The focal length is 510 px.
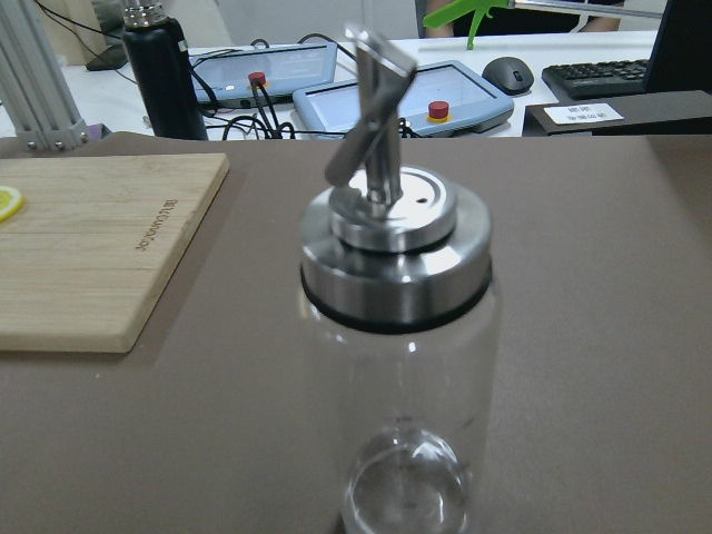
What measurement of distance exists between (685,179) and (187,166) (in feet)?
1.444

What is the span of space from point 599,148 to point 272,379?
0.376m

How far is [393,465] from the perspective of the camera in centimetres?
16.8

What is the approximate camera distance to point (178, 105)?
684mm

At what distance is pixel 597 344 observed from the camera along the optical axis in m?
0.307

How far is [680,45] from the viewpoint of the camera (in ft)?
1.569

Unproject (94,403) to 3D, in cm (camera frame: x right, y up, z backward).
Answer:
(-15.3, -8.0, -29.9)

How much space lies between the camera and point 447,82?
0.832 meters

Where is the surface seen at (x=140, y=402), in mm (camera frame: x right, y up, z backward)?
(-125, -79, -298)

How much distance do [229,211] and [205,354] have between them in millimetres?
161

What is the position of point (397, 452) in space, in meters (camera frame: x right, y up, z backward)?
(0.013, -0.060, -0.164)

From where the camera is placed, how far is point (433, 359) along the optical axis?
5.52 inches

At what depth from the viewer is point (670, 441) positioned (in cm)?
25.7

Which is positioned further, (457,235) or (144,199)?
(144,199)

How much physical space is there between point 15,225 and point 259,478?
32.0 centimetres

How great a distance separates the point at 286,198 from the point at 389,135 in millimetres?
342

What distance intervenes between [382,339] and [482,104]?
27.10 inches

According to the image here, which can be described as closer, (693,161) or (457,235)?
(457,235)

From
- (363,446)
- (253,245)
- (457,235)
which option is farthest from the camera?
(253,245)

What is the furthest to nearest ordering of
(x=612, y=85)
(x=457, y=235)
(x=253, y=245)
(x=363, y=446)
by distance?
1. (x=612, y=85)
2. (x=253, y=245)
3. (x=363, y=446)
4. (x=457, y=235)

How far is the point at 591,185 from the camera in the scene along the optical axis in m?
0.438

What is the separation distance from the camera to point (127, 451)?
0.274 metres

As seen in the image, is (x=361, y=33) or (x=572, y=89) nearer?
(x=361, y=33)
